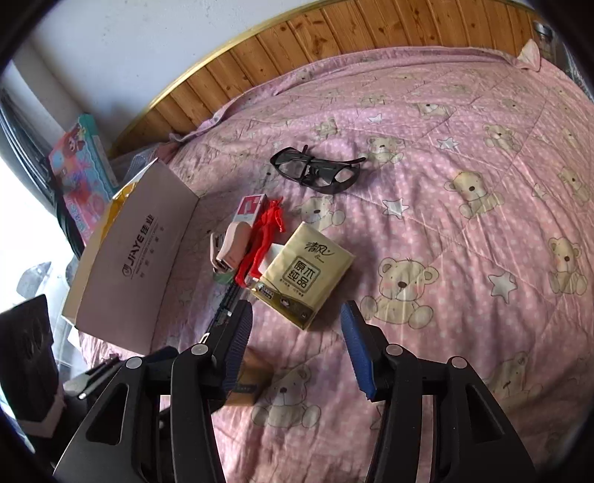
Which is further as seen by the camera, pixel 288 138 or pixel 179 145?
pixel 179 145

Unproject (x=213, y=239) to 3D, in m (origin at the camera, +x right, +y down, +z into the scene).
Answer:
(-0.091, -0.007, 0.248)

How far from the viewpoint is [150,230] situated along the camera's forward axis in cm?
30.5

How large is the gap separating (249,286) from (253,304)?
0.019 meters

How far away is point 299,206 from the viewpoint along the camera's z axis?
0.893 ft

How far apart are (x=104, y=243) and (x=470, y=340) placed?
15.91 inches

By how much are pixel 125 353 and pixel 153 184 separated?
0.298m

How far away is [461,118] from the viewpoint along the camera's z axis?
226 mm

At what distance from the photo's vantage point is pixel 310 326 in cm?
18.6

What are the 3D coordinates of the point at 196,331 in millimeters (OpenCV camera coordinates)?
(-115, 101, 240)

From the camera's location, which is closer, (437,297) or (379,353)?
(379,353)

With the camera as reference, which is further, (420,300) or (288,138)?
(288,138)

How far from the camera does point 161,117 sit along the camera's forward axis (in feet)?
2.136

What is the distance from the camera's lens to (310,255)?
18.5 cm

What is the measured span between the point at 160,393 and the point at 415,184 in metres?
0.262

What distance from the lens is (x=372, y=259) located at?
19.3cm

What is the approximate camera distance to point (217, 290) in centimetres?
25.9
